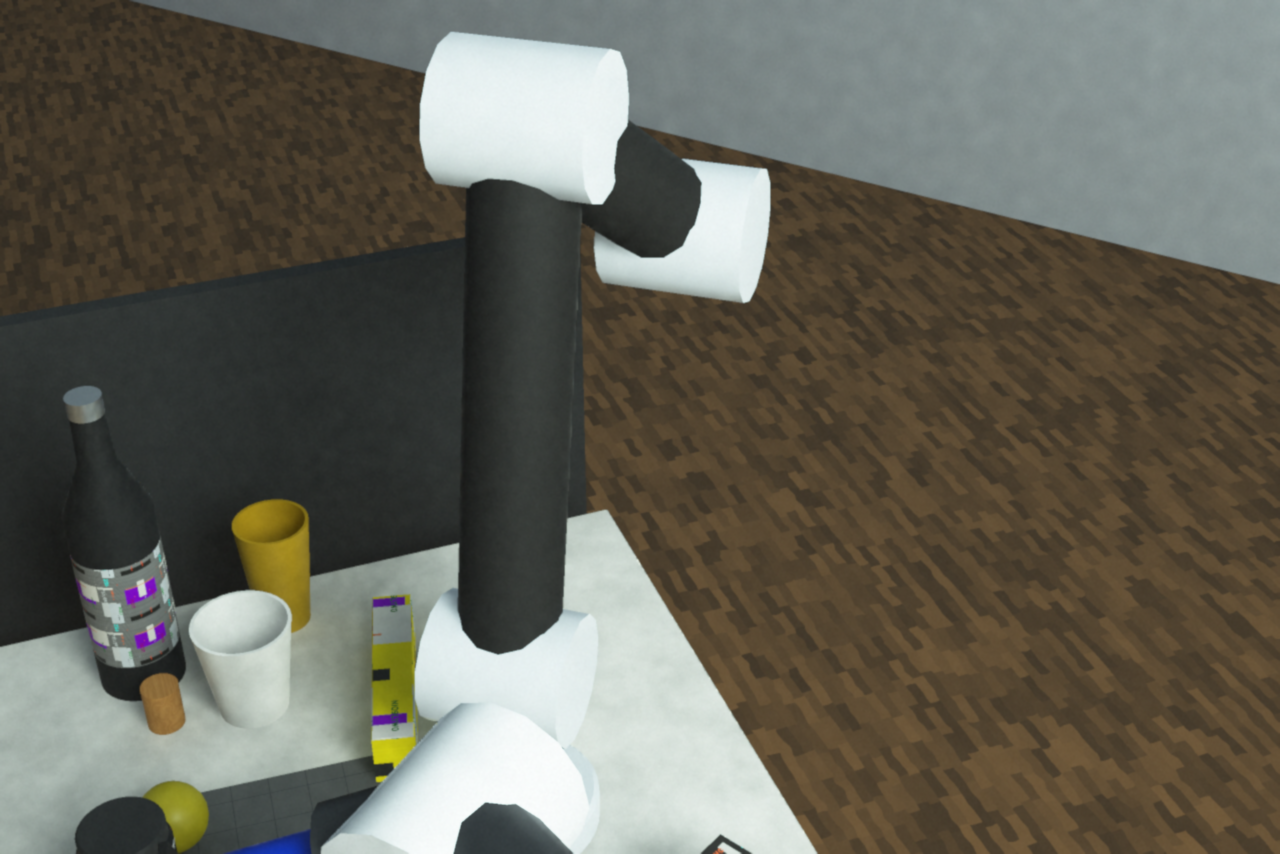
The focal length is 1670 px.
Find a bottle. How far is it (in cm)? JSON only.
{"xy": [117, 558], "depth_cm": 140.6}
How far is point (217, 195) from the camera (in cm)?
393.1
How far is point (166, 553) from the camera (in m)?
1.68
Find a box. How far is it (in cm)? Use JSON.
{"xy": [393, 682], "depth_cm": 143.6}
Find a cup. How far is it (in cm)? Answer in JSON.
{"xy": [277, 553], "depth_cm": 150.5}
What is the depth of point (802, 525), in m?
2.86
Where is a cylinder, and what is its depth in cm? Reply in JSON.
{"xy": [162, 704], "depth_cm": 143.9}
